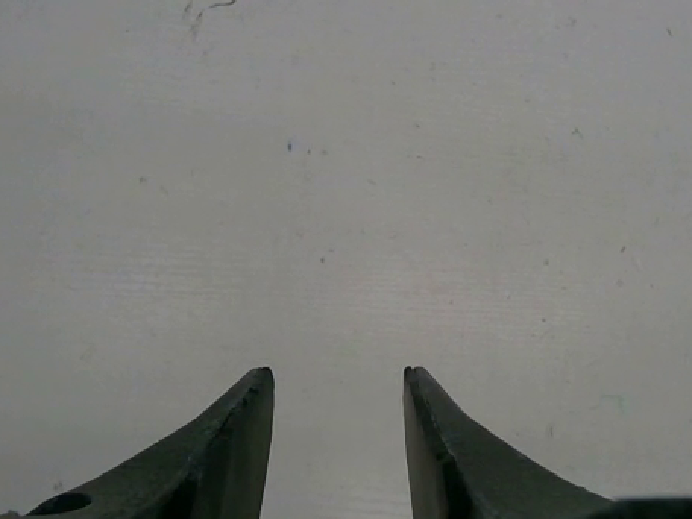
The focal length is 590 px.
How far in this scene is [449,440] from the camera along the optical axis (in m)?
0.09

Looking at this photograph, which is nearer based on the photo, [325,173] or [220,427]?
[220,427]

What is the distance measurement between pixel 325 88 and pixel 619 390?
0.734ft

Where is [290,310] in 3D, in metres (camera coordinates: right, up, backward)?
(-0.028, -0.026, -0.300)

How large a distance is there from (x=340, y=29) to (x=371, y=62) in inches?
1.01

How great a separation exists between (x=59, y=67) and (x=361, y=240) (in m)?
0.18

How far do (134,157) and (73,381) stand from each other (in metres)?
0.12

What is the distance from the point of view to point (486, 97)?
1.073 ft

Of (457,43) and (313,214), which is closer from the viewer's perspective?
(313,214)

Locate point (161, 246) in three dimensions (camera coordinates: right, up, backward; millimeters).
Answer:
(-93, 6, -303)

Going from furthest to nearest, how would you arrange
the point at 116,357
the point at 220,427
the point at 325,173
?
the point at 325,173 > the point at 116,357 > the point at 220,427

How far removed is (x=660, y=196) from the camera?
321 mm

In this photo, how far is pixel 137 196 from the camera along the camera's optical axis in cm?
30.8

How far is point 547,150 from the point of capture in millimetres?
323

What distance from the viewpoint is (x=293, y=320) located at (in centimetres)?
29.9

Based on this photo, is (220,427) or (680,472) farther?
(680,472)

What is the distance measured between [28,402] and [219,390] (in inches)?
3.56

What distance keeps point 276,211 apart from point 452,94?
117 millimetres

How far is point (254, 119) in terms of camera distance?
319 mm

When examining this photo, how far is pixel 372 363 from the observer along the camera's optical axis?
29.7 cm

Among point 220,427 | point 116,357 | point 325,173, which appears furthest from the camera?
point 325,173

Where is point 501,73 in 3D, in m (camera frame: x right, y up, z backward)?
(0.087, 0.104, -0.330)

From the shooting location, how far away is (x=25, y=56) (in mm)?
320
